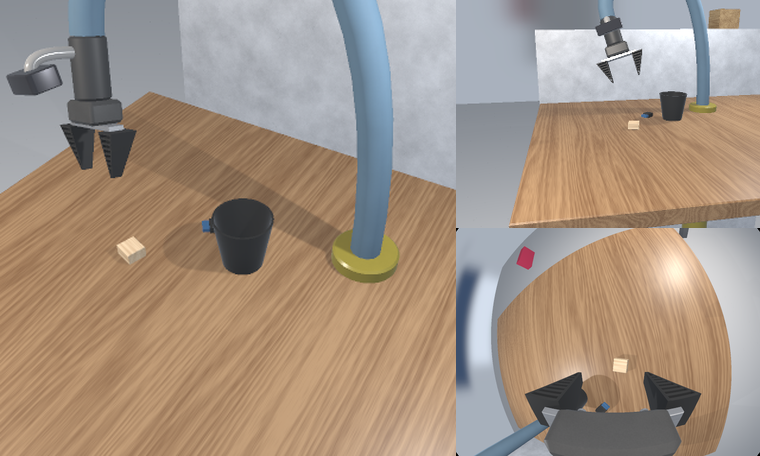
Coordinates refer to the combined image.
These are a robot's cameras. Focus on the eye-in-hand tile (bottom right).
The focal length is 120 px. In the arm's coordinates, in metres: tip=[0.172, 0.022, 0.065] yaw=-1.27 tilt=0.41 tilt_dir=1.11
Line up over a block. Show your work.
Block: at (620, 365)
Spot straight below the gripper: (632, 360)
Offset right in the image ~ -0.021 m
Offset up in the image ~ -0.008 m
Image right, in the arm's axes = (cos(yaw), sin(yaw)) = (cos(-1.27), sin(-1.27)) = (0.296, -0.955)
Image up, in the arm's axes = (-sin(yaw), cos(yaw)) = (0.955, 0.296)
Move = offset right * image right + offset up * image up = -0.021 * (0.296, -0.955) + (-0.008) * (0.955, 0.296) = (-0.014, 0.018) m
Target = tip + move = (0.172, 0.022) + (-0.014, 0.018) = (0.158, 0.040) m
Distance to move = sqrt((-0.014)**2 + 0.018**2) = 0.023 m
Lined up to begin with (within 0.02 m)? 0.023 >= 0.02, so no
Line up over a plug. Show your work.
Plug: at (602, 408)
Spot straight below the gripper: (632, 360)
Offset right in the image ~ -0.066 m
Offset up in the image ~ -0.122 m
Image right, in the arm's axes = (cos(yaw), sin(yaw)) = (cos(-1.27), sin(-1.27)) = (0.296, -0.955)
Image up, in the arm's axes = (-sin(yaw), cos(yaw)) = (0.955, 0.296)
Move = offset right * image right + offset up * image up = -0.066 * (0.296, -0.955) + (-0.122) * (0.955, 0.296) = (-0.136, 0.027) m
Target = tip + move = (0.172, 0.022) + (-0.136, 0.027) = (0.036, 0.049) m
Distance to move = sqrt((-0.136)**2 + 0.027**2) = 0.139 m
Lined up to begin with (within 0.02 m)? 0.139 >= 0.02, so no
